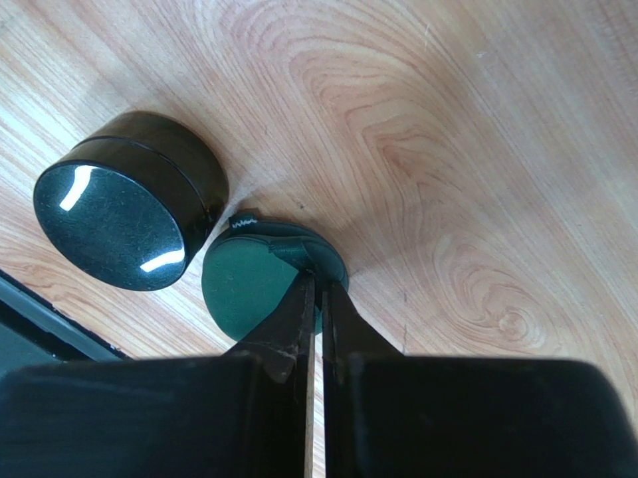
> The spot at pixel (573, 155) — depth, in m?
around 0.114 meters
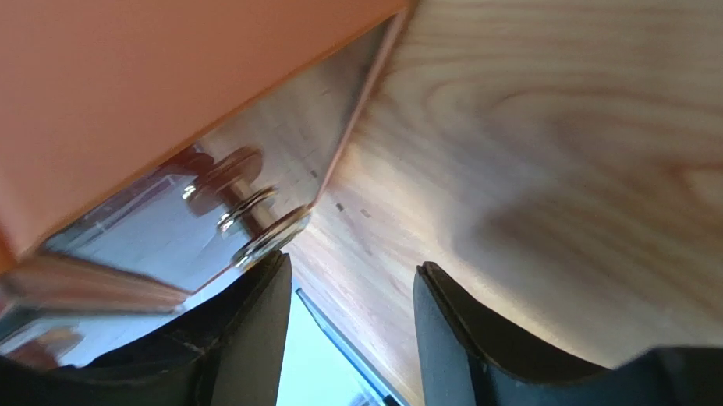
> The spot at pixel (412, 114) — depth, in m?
around 0.119 meters
